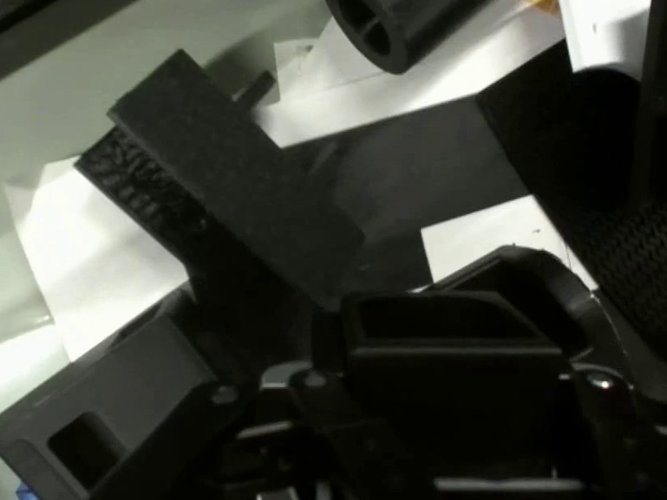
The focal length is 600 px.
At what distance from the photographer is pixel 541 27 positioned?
8.64 inches

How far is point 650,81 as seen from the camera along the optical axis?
0.194 m

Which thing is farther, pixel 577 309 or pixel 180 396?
pixel 577 309

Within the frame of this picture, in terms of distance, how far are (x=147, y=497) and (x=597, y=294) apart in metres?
0.193

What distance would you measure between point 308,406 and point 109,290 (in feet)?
0.360

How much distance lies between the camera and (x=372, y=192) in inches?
8.36

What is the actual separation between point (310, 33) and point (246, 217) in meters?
0.085

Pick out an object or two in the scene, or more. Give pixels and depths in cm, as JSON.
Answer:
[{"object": "black blocks", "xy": [132, 387], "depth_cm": 15.9}]

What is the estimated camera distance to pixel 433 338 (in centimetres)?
13.7

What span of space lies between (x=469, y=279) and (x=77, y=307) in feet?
0.431

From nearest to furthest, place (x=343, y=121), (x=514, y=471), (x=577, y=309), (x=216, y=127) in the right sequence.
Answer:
1. (x=514, y=471)
2. (x=216, y=127)
3. (x=577, y=309)
4. (x=343, y=121)

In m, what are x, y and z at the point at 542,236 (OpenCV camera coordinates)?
(0.078, -0.005, 0.225)

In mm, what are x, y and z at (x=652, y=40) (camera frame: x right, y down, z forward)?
(99, -65, 191)

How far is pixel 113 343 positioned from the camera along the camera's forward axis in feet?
0.556

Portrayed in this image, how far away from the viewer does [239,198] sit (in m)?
0.153

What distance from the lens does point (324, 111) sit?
0.680 ft

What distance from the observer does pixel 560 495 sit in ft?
0.312

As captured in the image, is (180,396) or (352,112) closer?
(180,396)
